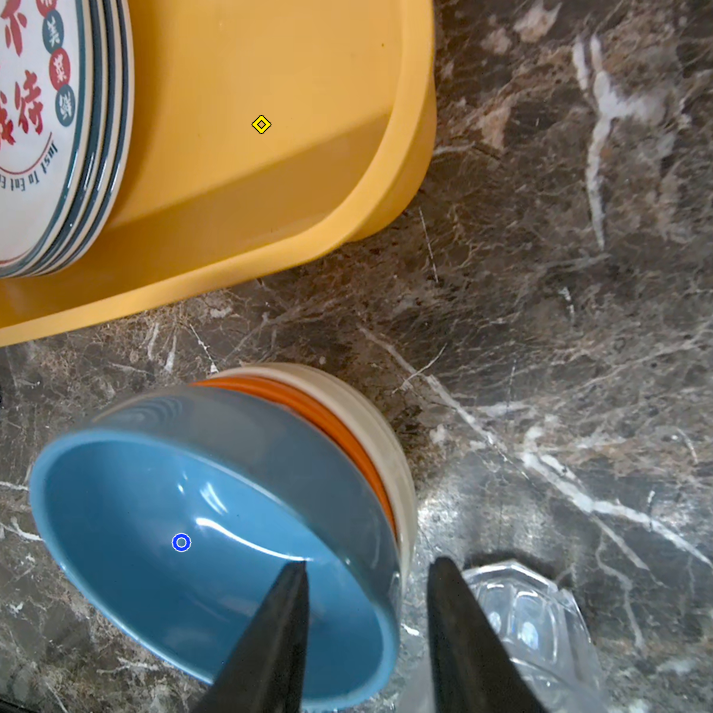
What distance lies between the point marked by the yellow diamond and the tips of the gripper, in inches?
The point marked by the yellow diamond sits 7.6 inches from the gripper's fingertips.
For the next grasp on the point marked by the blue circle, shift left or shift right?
The point marked by the blue circle is positioned to the gripper's left.
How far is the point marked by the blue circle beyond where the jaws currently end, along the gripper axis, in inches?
Only counting the approach direction, the point marked by the blue circle is forward of the fingertip plane by 1.9 inches.
